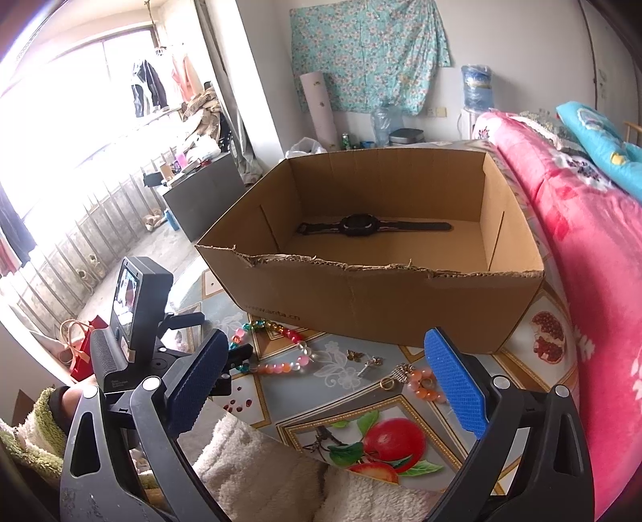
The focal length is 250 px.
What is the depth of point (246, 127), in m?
1.714
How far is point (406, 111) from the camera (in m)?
1.731
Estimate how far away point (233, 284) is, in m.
0.249
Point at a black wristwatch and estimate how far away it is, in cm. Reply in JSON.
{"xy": [357, 223], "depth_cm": 35.6}
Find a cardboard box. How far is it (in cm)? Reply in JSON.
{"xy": [471, 280], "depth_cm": 13.1}
